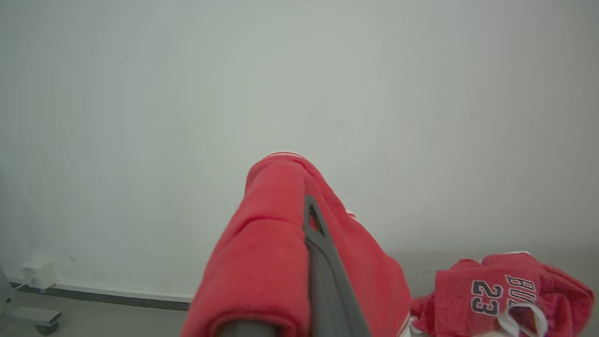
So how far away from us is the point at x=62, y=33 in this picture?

Approximately 51.9 centimetres.

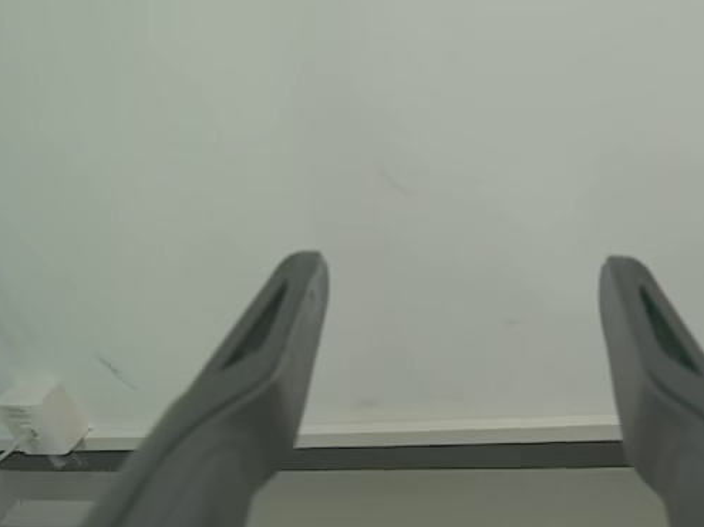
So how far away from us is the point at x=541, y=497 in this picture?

Approximately 73.3 centimetres.

